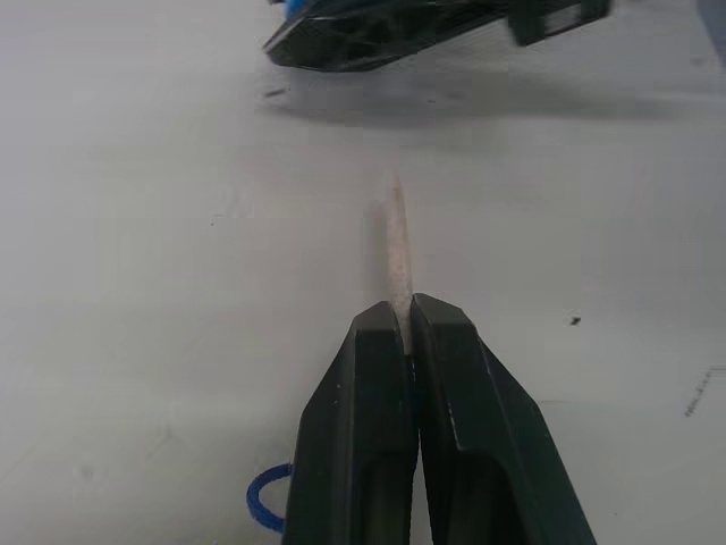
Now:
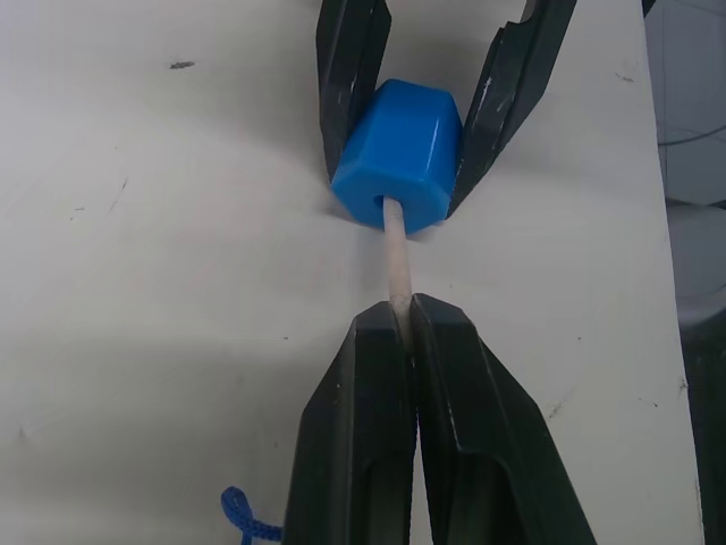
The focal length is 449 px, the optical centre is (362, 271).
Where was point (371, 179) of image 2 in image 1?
moved
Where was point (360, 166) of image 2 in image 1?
moved
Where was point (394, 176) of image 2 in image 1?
moved
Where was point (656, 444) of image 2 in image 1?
out of view
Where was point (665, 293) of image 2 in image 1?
out of view
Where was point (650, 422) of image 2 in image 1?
out of view
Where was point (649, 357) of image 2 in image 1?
out of view
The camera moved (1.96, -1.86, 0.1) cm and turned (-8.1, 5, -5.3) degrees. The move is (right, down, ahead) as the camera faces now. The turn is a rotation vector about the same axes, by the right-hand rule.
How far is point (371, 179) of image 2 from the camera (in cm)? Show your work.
Same point in image 1: it moved, so can't triangulate
Depth by eye ≈ 11.0 cm
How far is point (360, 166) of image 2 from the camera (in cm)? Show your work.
Same point in image 1: it moved, so can't triangulate
Depth by eye ≈ 10.8 cm
